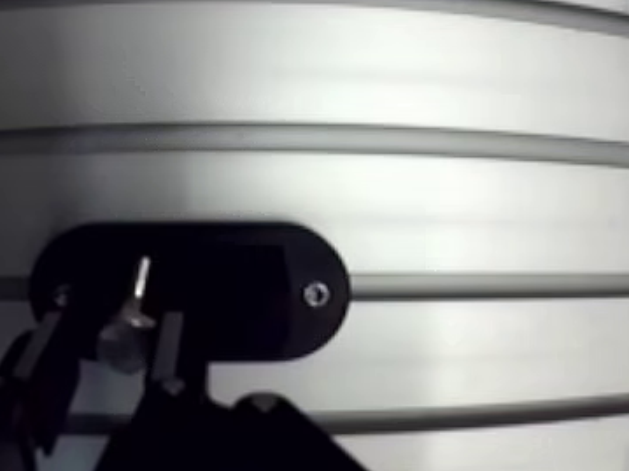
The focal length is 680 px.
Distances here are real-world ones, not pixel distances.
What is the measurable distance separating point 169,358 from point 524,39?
0.165 m

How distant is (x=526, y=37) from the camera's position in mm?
225

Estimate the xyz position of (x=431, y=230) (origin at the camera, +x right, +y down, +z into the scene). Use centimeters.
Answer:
(4.0, -0.2, 22.9)

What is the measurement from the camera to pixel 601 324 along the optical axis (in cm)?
24.5

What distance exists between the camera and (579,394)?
0.247 meters

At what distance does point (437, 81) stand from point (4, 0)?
0.151 metres

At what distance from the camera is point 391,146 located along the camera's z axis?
22.8 cm

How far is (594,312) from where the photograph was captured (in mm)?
244

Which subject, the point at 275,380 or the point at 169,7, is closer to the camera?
the point at 169,7

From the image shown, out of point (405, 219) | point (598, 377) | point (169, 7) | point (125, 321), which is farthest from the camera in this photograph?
point (598, 377)

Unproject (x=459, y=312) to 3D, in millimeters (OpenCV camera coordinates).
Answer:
(52, 27, 235)

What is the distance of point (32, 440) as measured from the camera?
0.126 metres

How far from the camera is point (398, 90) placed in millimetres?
221

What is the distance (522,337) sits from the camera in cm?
24.0

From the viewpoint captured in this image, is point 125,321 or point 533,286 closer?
point 125,321

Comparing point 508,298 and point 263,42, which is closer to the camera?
point 263,42

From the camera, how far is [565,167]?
0.765 feet

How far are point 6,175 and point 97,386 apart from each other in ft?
0.259

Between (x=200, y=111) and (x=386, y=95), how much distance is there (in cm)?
6.1

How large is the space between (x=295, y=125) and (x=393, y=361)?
8.9cm

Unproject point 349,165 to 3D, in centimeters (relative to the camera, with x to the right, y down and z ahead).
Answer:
(1.2, -2.3, 22.2)

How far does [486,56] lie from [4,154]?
168mm

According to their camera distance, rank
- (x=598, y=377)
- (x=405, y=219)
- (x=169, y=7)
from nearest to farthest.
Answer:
1. (x=169, y=7)
2. (x=405, y=219)
3. (x=598, y=377)
